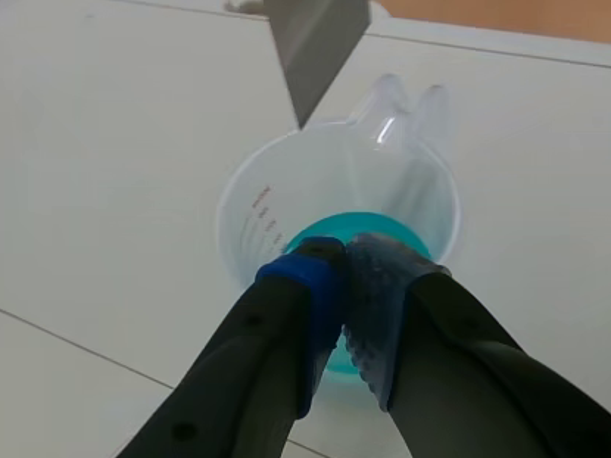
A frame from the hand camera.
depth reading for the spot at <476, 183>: 31.7 centimetres
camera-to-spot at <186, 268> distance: 33.0 centimetres
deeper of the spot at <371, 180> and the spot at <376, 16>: The spot at <376, 16>
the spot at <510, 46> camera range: 36.2 centimetres
